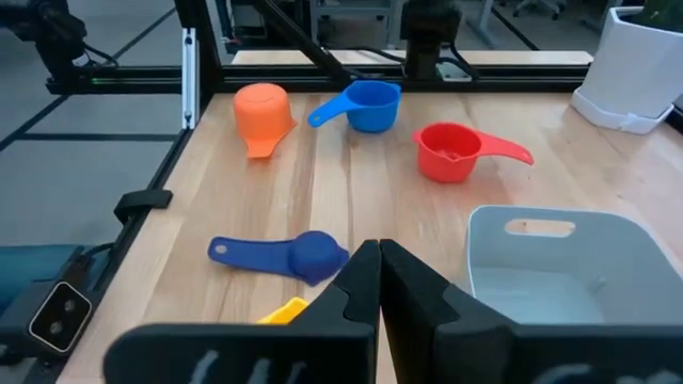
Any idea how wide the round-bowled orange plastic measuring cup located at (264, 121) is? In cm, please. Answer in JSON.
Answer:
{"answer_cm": 7.6}
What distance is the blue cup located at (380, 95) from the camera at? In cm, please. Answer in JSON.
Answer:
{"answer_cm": 51.0}
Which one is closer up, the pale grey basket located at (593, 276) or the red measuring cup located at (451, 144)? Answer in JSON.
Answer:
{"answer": "pale grey basket"}
